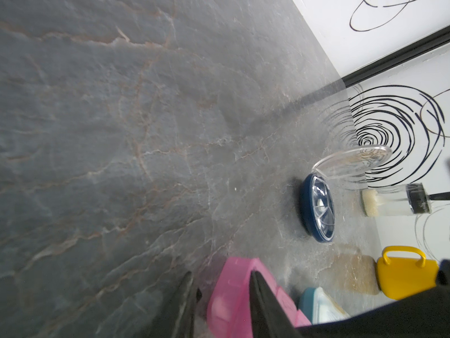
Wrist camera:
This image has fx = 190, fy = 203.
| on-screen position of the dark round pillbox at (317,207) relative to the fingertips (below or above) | Above |
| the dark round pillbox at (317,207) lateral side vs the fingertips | Right |
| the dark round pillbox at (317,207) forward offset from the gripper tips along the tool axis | 4 in |
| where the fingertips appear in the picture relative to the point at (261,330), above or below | Above |
